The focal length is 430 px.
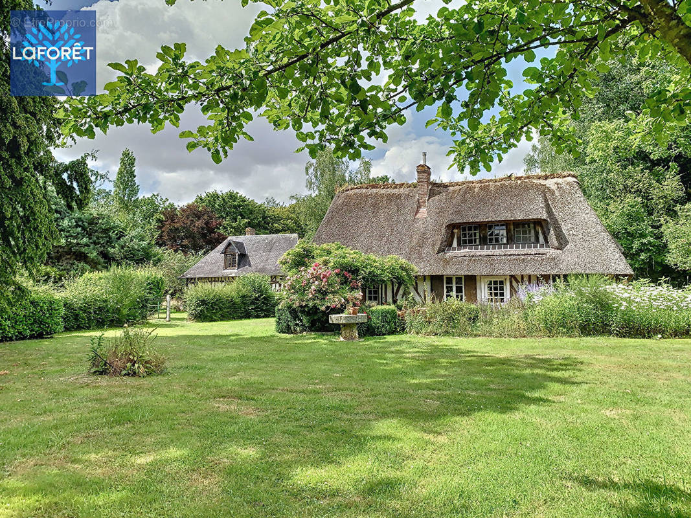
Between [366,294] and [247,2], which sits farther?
[366,294]

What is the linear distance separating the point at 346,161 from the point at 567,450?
1139 inches

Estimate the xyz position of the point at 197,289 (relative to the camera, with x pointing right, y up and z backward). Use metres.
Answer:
(-7.14, -1.49, -20.72)

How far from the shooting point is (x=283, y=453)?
4012mm

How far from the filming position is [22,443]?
4.30 meters

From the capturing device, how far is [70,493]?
3.26 m

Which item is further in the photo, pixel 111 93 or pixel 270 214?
pixel 270 214

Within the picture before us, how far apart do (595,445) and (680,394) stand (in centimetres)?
313

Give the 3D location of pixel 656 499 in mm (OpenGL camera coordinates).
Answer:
(2280, -1764, -3143)

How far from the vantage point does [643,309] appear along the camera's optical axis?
1238 cm

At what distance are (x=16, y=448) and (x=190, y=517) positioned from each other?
2489 millimetres

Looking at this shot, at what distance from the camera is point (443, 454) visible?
13.1ft

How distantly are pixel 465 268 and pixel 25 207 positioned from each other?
559 inches

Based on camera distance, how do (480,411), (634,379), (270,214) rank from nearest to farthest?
(480,411) → (634,379) → (270,214)

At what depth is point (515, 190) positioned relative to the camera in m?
19.1

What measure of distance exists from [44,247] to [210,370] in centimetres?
569

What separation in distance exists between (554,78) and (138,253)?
26.5 metres

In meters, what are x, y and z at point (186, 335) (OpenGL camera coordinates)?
(-5.41, -2.61, -14.55)

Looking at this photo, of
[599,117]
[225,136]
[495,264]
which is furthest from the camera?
[599,117]

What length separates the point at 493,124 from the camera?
14.2 ft

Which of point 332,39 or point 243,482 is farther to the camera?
point 243,482

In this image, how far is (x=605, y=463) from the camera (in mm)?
3803

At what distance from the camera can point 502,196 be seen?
18875 mm
